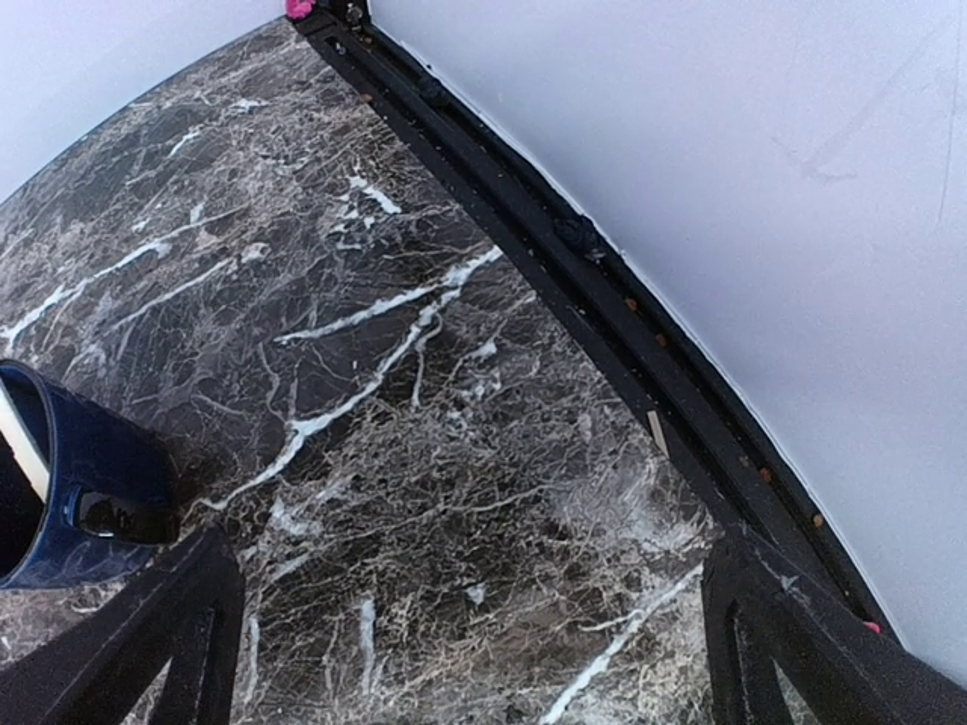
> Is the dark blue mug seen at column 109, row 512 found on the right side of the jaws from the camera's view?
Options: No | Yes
No
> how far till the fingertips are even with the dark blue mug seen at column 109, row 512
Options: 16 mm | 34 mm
34 mm
